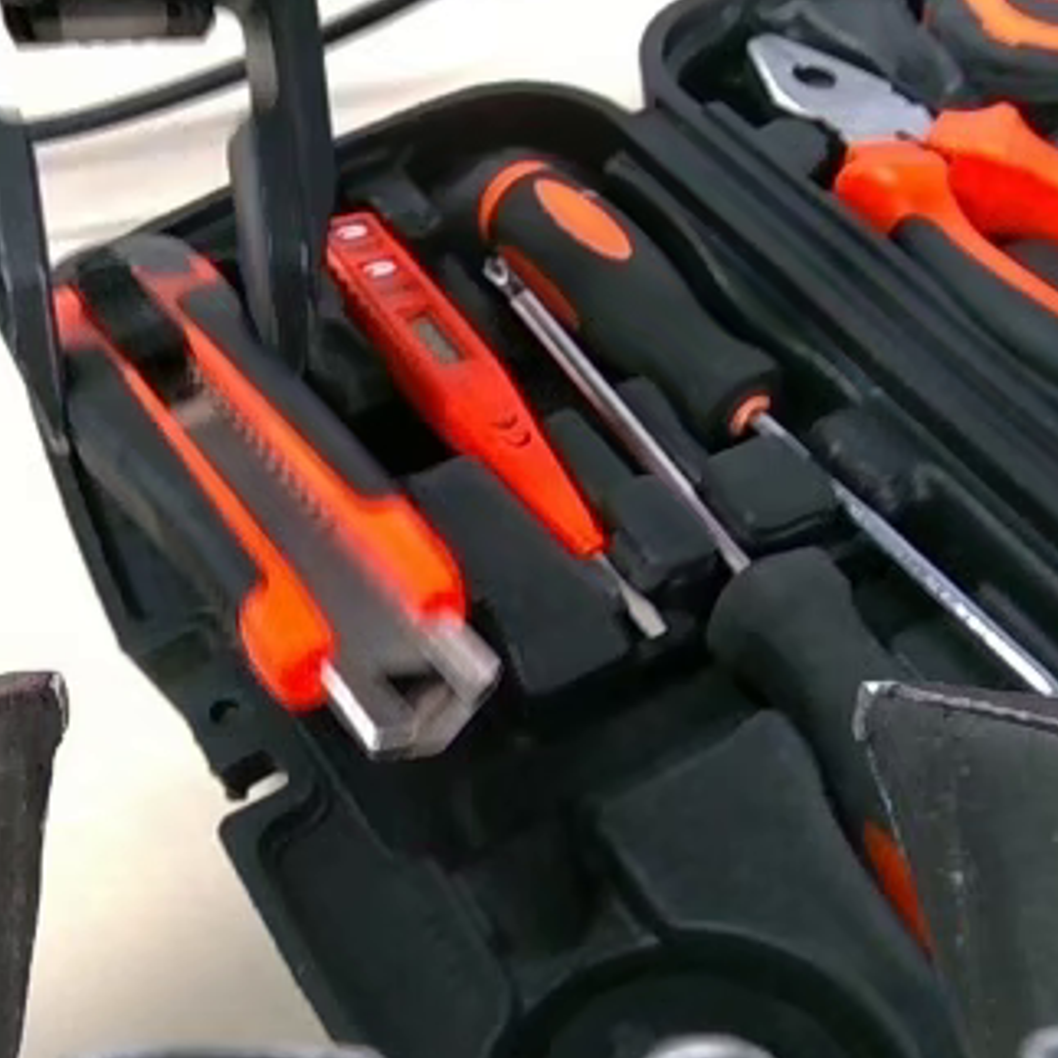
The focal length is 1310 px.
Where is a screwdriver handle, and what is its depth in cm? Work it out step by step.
Pixel: (584, 260)
Edges: (576, 337), (659, 253)
Apparent span = √((659 - 576)² + (337 - 253)²) = 118 px
Real span ≈ 2.2 cm
Distance = focal length × real span / apparent span = 1310 × 2.2 / 118 = 24.4 cm
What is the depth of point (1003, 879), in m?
0.082
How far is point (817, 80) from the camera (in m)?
0.286
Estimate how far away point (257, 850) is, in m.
0.192
